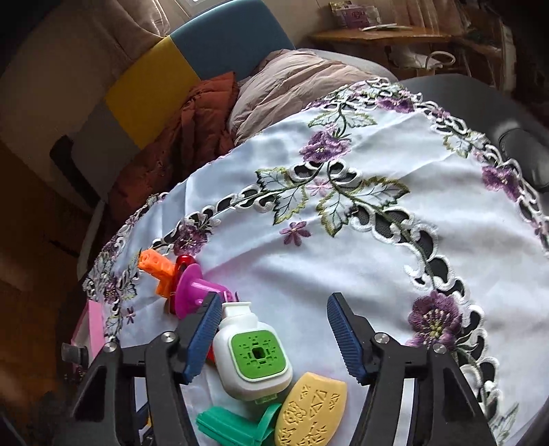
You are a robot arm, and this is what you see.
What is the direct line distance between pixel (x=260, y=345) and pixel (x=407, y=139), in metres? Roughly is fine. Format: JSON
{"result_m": 0.27}
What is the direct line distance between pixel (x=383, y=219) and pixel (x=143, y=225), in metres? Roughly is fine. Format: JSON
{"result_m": 0.39}
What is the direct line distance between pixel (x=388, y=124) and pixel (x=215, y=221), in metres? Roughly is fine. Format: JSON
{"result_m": 0.26}
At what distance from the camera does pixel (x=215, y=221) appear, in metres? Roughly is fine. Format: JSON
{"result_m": 0.26}
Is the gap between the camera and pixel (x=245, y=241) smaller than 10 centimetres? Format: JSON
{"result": false}
